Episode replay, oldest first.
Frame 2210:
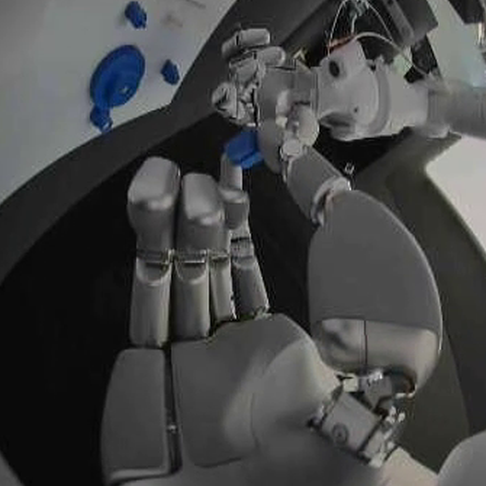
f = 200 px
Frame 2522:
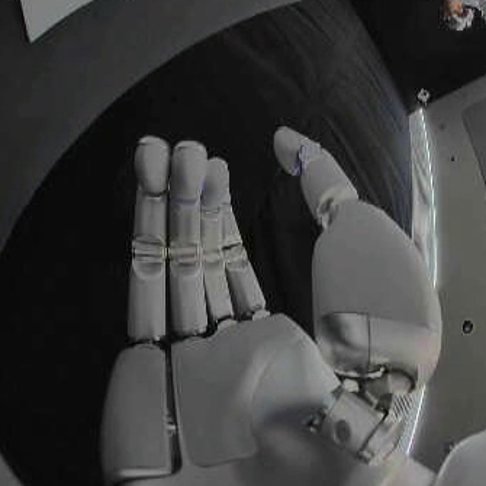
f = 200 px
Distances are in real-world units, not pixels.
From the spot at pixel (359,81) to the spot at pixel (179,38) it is 1.65 metres.
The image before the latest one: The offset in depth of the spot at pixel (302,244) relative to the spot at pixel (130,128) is 1.23 metres.
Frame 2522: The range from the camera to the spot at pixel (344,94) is 1.03 metres.
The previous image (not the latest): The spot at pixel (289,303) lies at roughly 1.13 metres from the camera.
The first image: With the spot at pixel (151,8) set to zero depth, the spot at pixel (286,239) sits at 1.22 metres.
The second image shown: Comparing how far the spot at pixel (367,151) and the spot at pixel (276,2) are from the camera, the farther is the spot at pixel (367,151).
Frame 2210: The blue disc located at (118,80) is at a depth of 0.14 metres.
